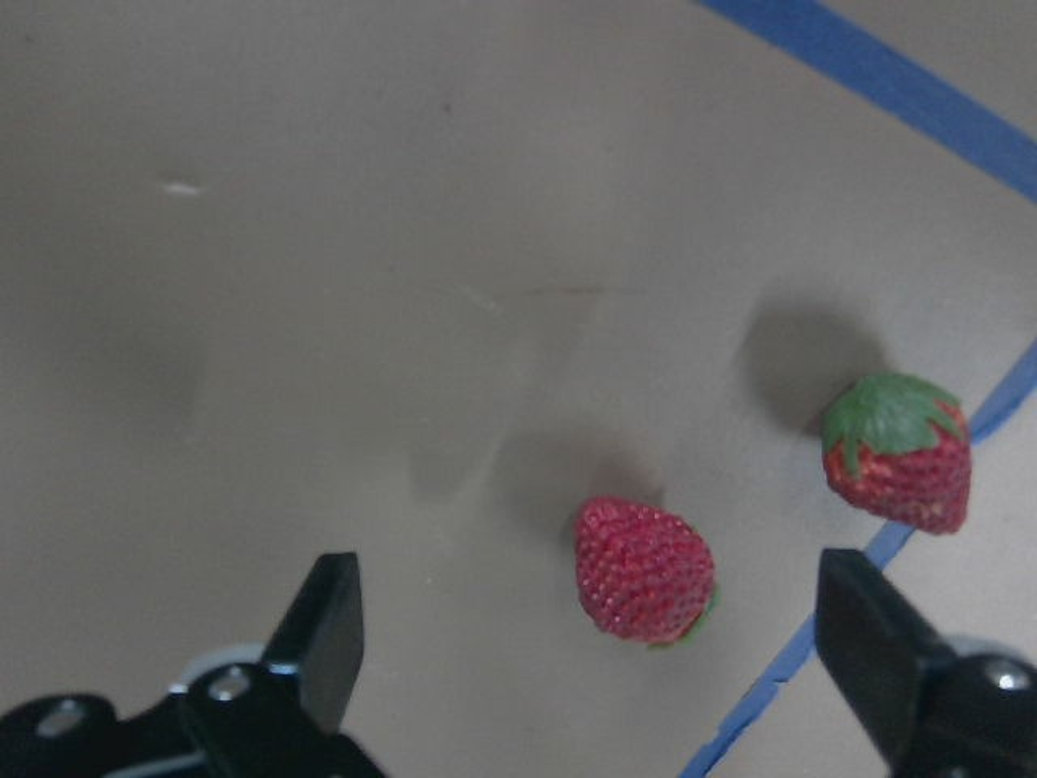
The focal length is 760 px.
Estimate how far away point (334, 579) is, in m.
0.13
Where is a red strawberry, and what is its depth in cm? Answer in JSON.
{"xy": [898, 457], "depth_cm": 15.8}
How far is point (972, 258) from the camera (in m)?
0.17
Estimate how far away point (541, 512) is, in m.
0.18
